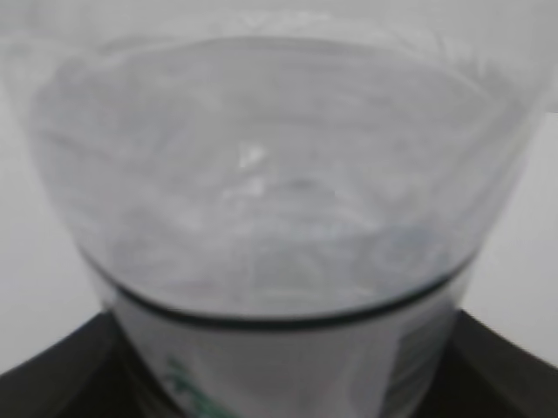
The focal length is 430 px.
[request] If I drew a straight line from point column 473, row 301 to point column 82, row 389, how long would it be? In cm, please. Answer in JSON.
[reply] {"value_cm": 17.4}
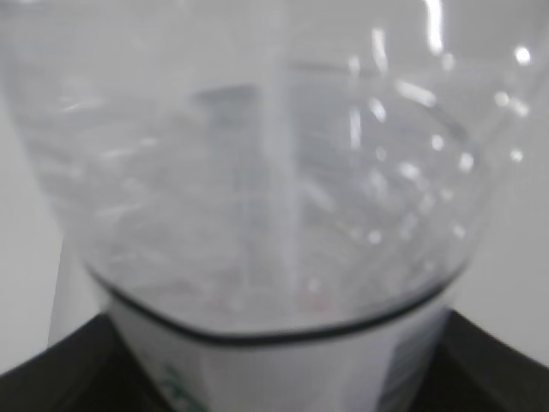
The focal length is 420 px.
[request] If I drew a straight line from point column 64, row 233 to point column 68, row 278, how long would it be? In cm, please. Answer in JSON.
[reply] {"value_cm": 5.0}
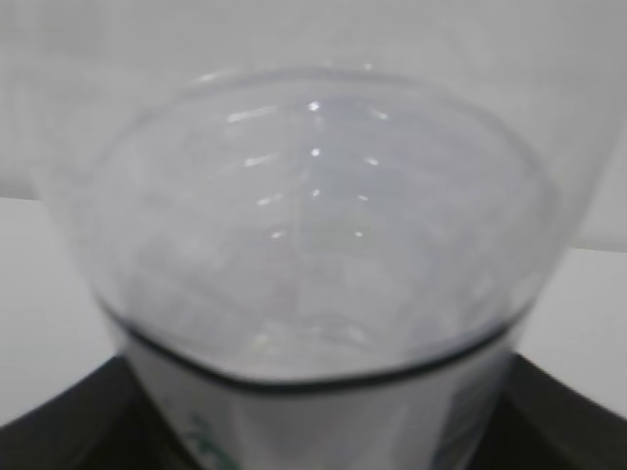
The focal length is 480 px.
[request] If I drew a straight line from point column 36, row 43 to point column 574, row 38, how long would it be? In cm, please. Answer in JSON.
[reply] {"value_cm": 36.1}
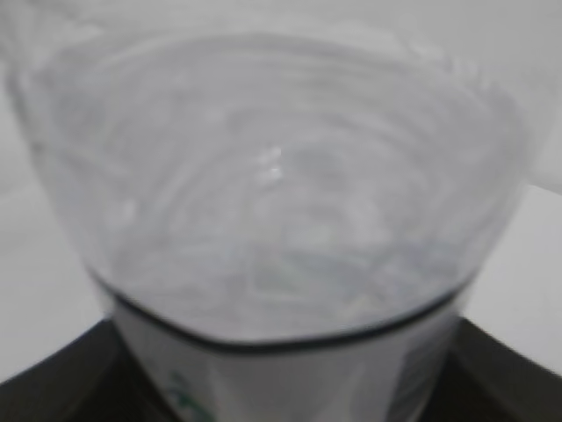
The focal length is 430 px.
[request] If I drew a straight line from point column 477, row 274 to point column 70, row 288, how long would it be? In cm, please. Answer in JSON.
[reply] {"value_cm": 26.4}
